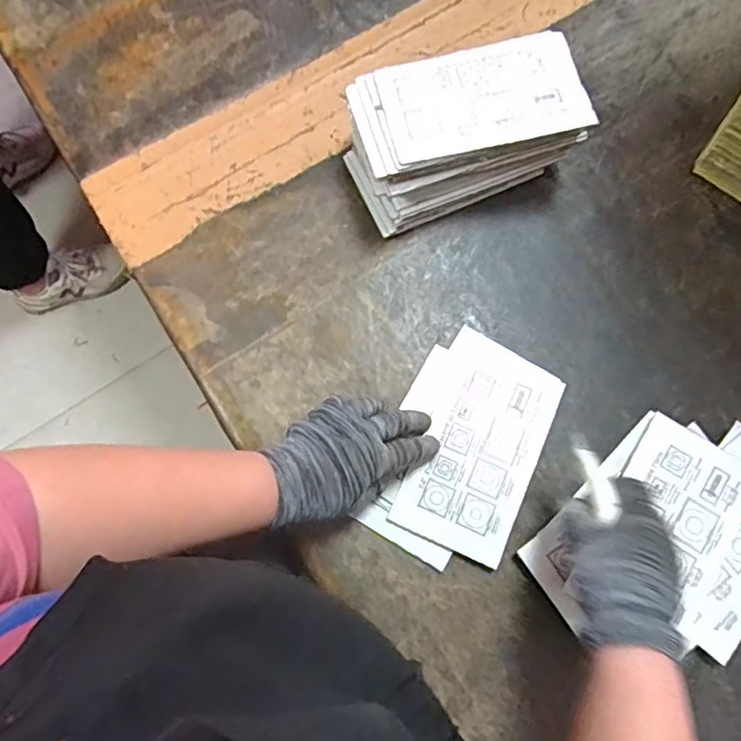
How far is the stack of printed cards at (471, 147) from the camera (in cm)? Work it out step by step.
Opposite edges: (348, 171), (581, 78)
Physical size ≈ 22.0 cm
Size in pixels = sqrt((581 - 348)^2 + (171 - 78)^2) = 251 px
Focal length ≈ 580 px
Depth = focal length * physical size / size in pixels = 580 * 22.0 / 251 = 50.8 cm
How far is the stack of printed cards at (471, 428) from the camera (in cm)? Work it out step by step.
Opposite edges: (503, 346), (420, 560)
Physical size ≈ 19.3 cm
Size in pixels = sqrt((503 - 420)^2 + (560 - 346)^2) = 230 px
Depth = focal length * physical size / size in pixels = 580 * 19.3 / 230 = 48.7 cm
